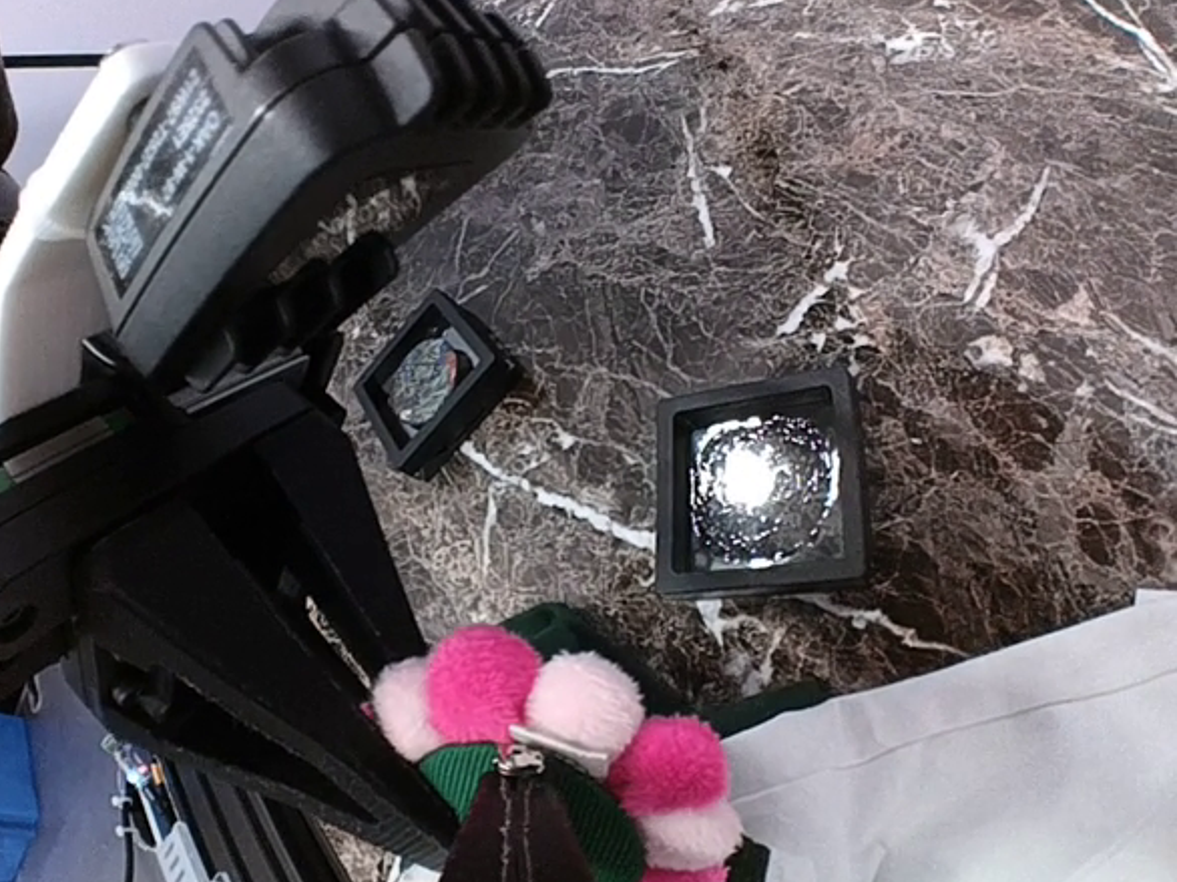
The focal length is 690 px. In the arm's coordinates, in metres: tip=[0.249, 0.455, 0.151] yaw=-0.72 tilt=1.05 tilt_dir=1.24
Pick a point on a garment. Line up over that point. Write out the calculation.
Garment: at (991, 792)
Going straight down, the gripper lands at: (725, 777)
Offset right in the picture: about 0.072 m
Offset up in the picture: about -0.017 m
Picture right, in the arm's axes = (cos(yaw), sin(yaw)) = (cos(-0.72), sin(-0.72)) = (0.752, -0.659)
Picture up, in the arm's axes = (-sin(yaw), cos(yaw)) = (0.659, 0.752)
Move = offset right * picture right + offset up * picture up = 0.072 * (0.752, -0.659) + (-0.017) * (0.659, 0.752) = (0.043, -0.060) m
Goal = tip + move = (0.249, 0.455) + (0.043, -0.060) = (0.292, 0.395) m
Distance to move = sqrt(0.043^2 + (-0.060)^2) = 0.074 m
Lined up already (within 0.02 m)? 0.074 >= 0.02, so no
